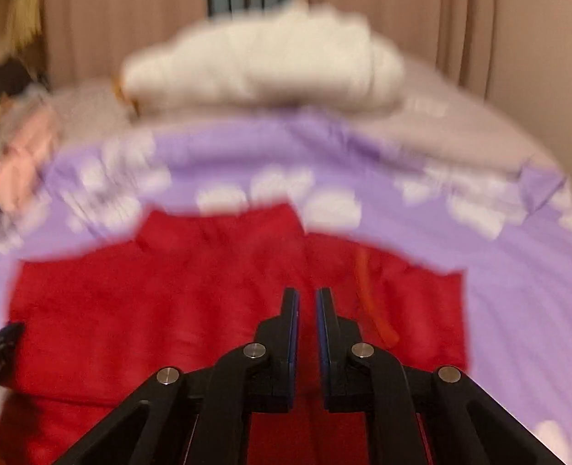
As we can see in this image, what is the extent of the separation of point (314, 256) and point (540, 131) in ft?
3.099

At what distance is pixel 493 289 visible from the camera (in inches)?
7.75

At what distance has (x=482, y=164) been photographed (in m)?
0.336

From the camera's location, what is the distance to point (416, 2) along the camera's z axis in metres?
0.665

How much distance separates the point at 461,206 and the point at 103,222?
19.10 inches

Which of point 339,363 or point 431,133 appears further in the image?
point 431,133

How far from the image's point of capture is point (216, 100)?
0.462 meters

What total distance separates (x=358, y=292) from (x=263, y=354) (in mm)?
137

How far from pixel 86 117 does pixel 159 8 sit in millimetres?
624

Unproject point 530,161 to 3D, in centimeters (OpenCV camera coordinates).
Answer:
(39.5, -11.2, 31.7)

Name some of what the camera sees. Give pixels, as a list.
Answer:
- jacket [148, 303]

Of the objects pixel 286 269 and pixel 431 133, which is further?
pixel 431 133

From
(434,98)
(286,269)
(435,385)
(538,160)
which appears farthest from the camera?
(434,98)

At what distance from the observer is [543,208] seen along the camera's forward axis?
27.0 cm

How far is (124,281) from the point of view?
0.212 metres

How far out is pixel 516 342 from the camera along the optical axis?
15.5 centimetres

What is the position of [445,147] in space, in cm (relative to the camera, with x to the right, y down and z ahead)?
(23.6, -12.5, 35.6)

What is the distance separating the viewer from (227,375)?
0.067 metres
